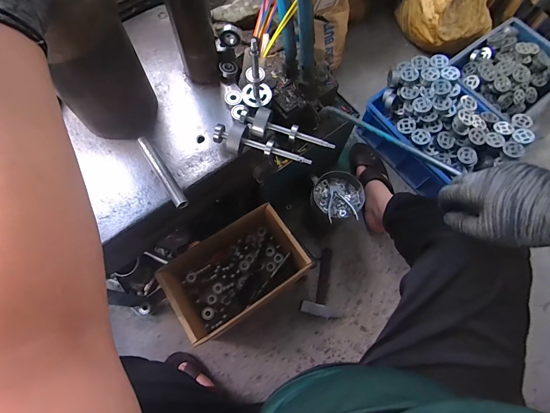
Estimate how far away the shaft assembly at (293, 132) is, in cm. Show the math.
Edges: (240, 118), (335, 146)
True size ≈ 16.4 cm
Size in pixels = √((335 − 240)² + (146 − 118)²) = 99 px
Focal length ≈ 310 px
Depth = focal length × true size ÷ size in pixels = 310 × 16.4 ÷ 99 = 51.4 cm
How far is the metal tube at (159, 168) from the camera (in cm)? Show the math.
Edges: (141, 136), (184, 207)
True size ≈ 13.5 cm
Size in pixels = √((184 − 141)² + (207 − 136)²) = 83 px
Depth = focal length × true size ÷ size in pixels = 310 × 13.5 ÷ 83 = 50.4 cm
